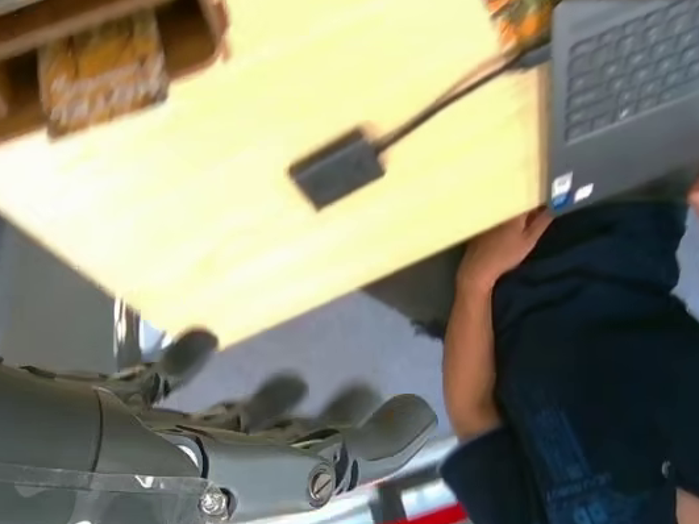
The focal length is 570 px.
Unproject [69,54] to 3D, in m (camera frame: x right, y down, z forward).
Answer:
(-0.109, -0.081, 0.210)

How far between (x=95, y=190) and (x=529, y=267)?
0.528m

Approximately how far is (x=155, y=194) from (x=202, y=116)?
7.2cm

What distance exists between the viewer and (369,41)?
1.210 ft

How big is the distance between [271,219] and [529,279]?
39.4 cm

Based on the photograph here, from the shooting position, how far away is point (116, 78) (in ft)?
0.680

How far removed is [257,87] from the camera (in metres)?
0.364

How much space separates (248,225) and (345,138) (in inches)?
4.14

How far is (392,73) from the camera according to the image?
394 millimetres

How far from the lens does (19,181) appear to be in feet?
1.155

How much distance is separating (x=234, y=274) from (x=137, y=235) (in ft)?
0.325

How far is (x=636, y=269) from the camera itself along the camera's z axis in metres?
0.727

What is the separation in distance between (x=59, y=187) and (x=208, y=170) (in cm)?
10.3

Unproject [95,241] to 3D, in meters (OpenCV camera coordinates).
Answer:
(-0.195, -0.016, 0.415)

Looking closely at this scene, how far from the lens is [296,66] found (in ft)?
1.193

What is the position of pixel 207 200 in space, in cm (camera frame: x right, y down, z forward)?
(-10.8, -4.7, 42.2)

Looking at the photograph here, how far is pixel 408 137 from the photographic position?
0.443 m

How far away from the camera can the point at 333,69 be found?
37.5 cm
